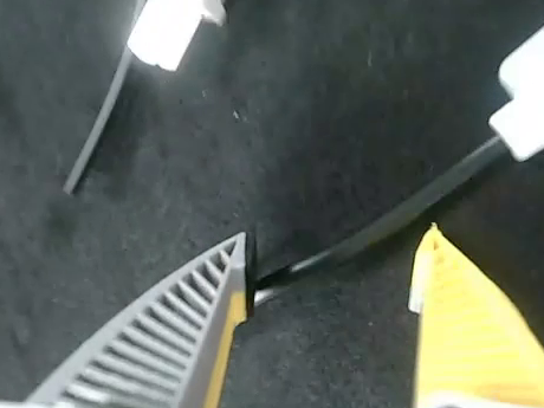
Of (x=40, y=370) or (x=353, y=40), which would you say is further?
(x=40, y=370)

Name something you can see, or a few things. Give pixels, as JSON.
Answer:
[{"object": "black cord", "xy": [387, 234]}]

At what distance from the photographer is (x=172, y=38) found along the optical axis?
0.12 metres

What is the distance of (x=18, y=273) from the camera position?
15.5cm

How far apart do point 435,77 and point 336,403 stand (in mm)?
86

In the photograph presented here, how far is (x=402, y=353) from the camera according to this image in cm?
13.7

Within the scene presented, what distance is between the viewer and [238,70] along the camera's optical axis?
132 mm

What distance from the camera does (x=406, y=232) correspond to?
131 mm

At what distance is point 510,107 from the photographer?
0.349 feet

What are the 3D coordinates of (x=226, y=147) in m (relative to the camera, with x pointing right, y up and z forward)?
(-0.012, 0.014, 0.136)

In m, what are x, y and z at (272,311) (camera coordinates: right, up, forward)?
(0.000, -0.028, 0.142)

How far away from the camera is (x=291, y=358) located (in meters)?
0.14

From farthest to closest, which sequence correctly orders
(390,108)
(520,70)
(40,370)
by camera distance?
(40,370), (390,108), (520,70)

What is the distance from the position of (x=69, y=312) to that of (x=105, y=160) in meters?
0.04

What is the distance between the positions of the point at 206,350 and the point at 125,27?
0.09m

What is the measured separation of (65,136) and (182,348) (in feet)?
0.25

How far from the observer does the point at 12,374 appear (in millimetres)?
162
